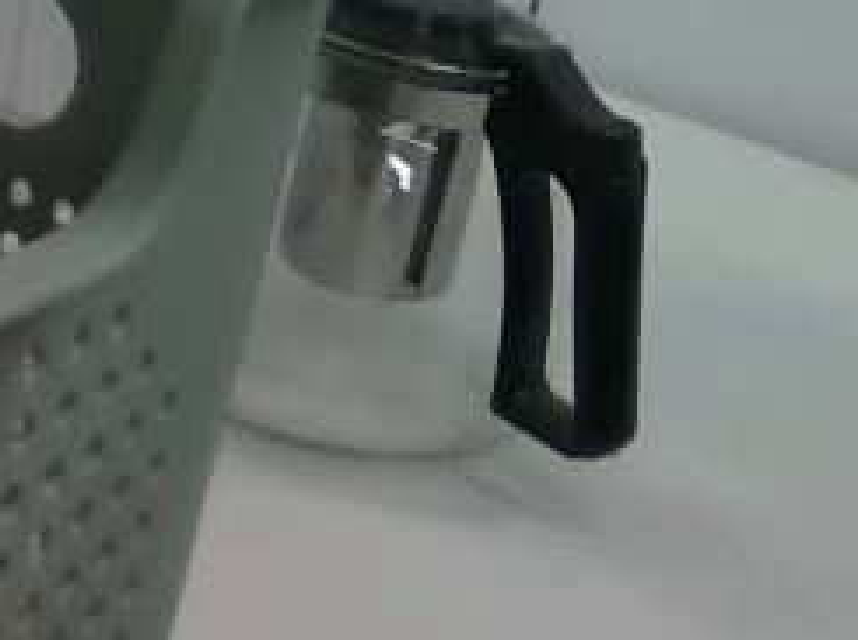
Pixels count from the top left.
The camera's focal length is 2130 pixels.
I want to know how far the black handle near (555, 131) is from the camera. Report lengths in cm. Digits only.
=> 54.9
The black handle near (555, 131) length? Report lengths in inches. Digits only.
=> 4.3
